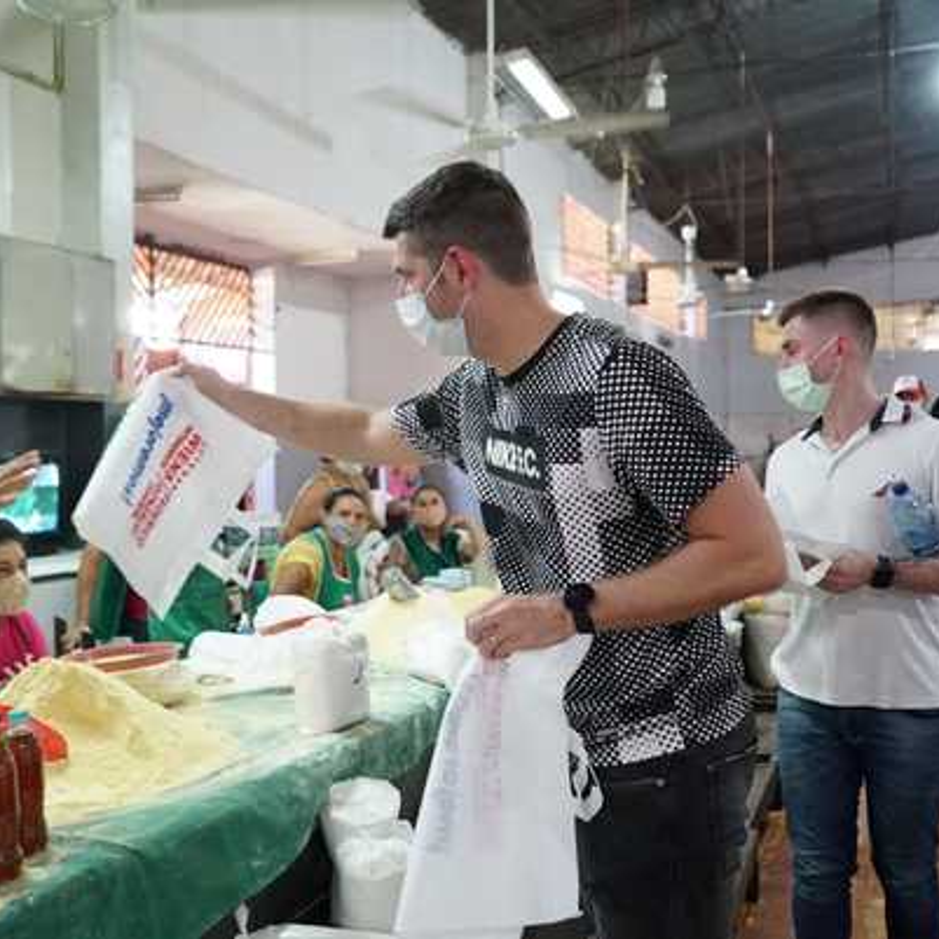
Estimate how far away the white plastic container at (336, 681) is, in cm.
196.6
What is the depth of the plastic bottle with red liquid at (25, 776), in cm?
134.8
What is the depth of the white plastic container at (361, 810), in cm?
192.1
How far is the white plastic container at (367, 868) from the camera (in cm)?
190.7
